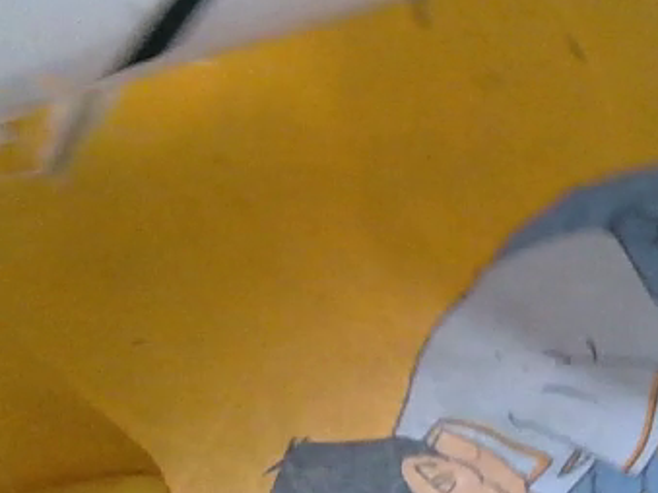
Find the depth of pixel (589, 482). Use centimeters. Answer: approximately 10.1 centimeters
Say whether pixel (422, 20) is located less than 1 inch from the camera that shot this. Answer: no
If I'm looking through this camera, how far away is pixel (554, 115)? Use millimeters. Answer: approximately 91 millimeters
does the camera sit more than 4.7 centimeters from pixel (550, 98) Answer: yes
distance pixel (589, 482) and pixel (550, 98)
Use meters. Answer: approximately 0.052 meters
